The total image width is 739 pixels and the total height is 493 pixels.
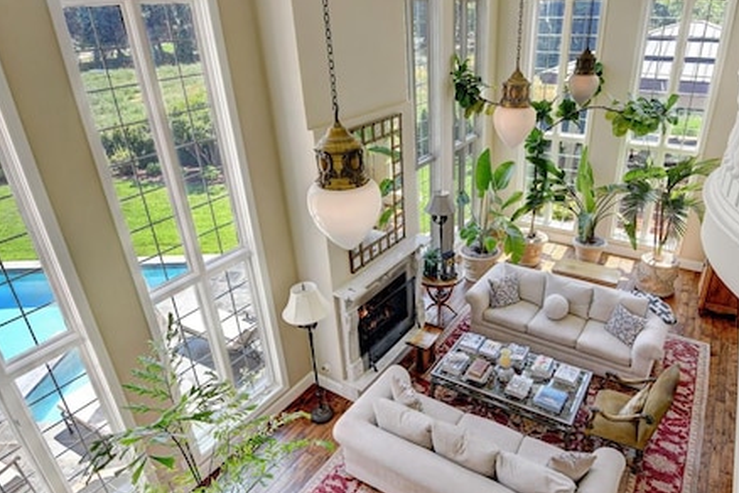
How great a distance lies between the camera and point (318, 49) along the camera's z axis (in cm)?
445

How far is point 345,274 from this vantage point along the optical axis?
5301mm

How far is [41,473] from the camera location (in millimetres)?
3861

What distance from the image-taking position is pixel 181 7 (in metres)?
4.06

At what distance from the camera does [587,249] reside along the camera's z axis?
7831 mm

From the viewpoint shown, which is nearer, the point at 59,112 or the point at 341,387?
the point at 59,112

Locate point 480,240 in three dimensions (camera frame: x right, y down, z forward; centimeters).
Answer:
(180, -9, 785)

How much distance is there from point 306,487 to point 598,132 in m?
6.59

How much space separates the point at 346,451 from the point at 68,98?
3.51 meters

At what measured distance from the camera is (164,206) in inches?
169

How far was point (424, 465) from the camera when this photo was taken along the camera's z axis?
3.99m

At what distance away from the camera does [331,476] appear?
15.9 ft

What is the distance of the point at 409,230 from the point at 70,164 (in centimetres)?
357

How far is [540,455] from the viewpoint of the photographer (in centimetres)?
421

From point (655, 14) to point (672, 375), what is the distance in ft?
17.6

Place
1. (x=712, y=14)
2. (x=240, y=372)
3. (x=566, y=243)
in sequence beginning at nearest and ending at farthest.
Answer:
(x=240, y=372)
(x=712, y=14)
(x=566, y=243)

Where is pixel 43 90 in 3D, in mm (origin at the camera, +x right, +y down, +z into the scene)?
(-1992, -960, 3377)

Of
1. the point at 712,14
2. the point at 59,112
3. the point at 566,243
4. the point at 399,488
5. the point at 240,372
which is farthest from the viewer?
the point at 566,243

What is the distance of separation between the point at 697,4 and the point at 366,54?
505 cm

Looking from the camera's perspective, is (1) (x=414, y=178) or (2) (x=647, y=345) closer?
(2) (x=647, y=345)

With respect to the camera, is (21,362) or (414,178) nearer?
(21,362)

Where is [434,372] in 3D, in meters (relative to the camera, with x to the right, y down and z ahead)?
(0.73, 1.38, 5.37)

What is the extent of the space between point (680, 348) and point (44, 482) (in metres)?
6.68
